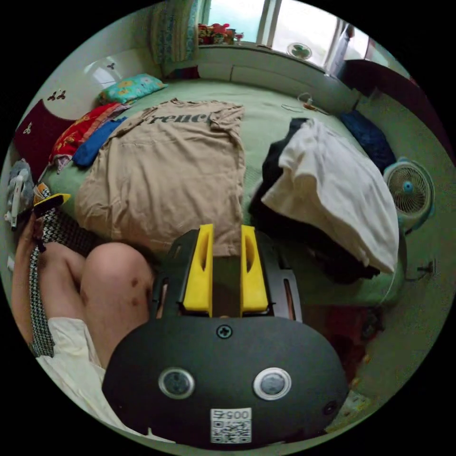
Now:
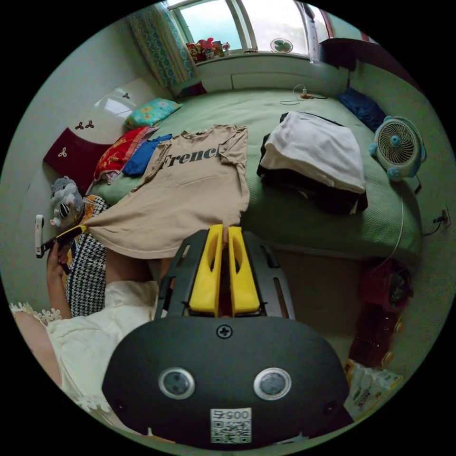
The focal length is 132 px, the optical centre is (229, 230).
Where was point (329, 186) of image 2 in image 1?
[354, 256]
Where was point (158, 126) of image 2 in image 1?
[131, 104]
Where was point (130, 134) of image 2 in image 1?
[97, 110]
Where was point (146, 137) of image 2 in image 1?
[113, 116]
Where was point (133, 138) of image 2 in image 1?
[98, 116]
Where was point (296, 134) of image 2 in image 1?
[334, 159]
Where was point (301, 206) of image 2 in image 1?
[302, 266]
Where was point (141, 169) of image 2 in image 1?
[89, 159]
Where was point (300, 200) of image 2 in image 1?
[303, 257]
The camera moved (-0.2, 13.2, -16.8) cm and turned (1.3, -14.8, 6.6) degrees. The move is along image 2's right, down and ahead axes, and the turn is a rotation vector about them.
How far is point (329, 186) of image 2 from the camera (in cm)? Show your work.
In image 1: (354, 256)
Lens distortion: too large to triangulate
Depth by eye ≈ 27.2 cm
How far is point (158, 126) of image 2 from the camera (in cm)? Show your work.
In image 1: (131, 104)
Lens distortion: too large to triangulate
Depth by eye ≈ 93.5 cm
